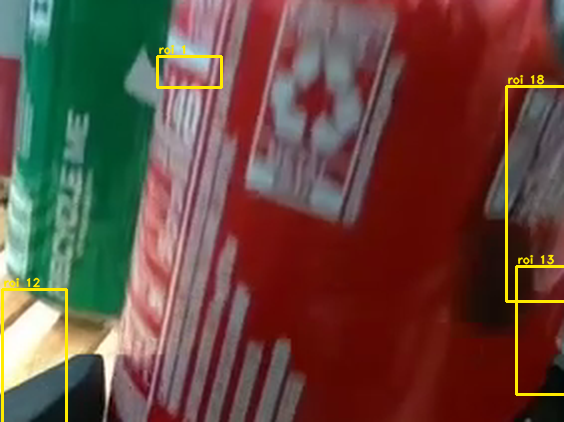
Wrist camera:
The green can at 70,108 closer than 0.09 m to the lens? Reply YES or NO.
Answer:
NO
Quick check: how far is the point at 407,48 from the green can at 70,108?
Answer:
Straight line: 0.122 m.
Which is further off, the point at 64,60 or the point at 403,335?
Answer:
That would be the point at 64,60.
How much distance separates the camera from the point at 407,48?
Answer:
Estimated at 0.063 m.
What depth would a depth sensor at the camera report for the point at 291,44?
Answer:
Roughly 0.067 m from the viewpoint.
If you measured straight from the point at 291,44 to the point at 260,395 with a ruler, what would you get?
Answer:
Roughly 0.039 m.
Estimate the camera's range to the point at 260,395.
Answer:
About 0.074 m from the camera.
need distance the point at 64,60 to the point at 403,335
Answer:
Best guess: 0.125 m.
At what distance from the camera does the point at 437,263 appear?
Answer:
Its depth is about 0.069 m.
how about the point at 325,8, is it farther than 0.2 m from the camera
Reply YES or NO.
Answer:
NO
